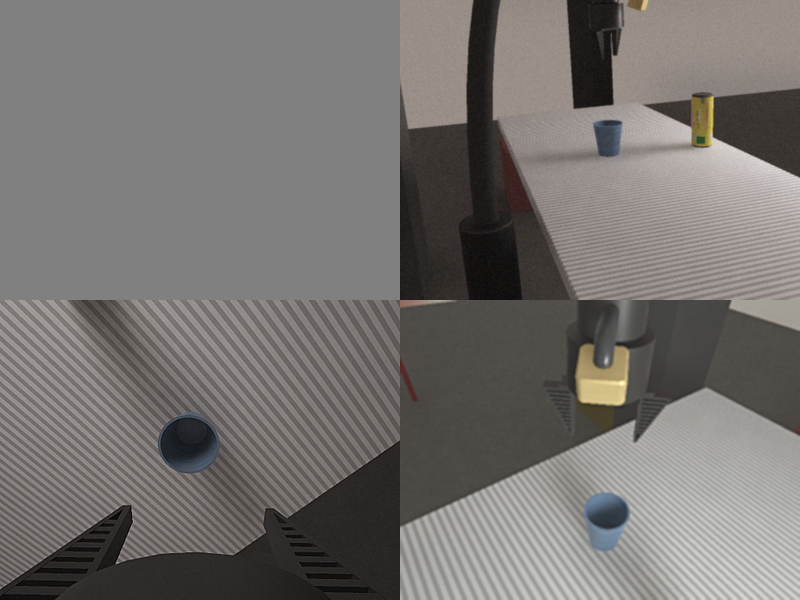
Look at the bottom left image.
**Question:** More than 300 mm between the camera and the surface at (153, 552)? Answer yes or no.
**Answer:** Yes.

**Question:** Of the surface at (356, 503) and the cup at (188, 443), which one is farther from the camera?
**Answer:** That would be the surface at (356, 503).

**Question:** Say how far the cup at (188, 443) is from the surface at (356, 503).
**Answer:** About 136.3 cm, straight-line.

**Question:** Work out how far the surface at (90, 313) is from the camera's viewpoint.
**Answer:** Estimated at 30.4 cm.

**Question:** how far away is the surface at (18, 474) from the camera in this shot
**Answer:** Its depth is about 38.3 cm.

